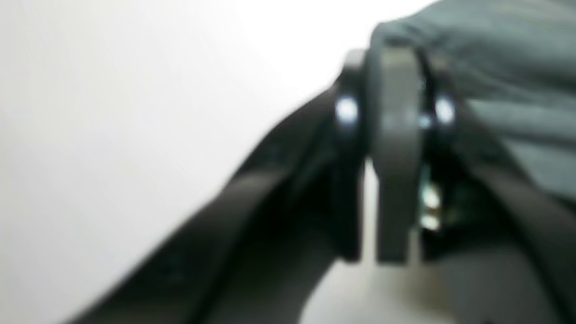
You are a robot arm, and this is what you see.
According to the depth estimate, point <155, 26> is 10.8 in from the camera.
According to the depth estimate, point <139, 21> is 10.9 in from the camera.
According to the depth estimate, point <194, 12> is 10.5 in from the camera.
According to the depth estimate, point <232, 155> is 10.0 in from the camera.
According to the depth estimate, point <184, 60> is 10.5 in from the camera.
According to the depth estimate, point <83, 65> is 11.2 in from the camera.
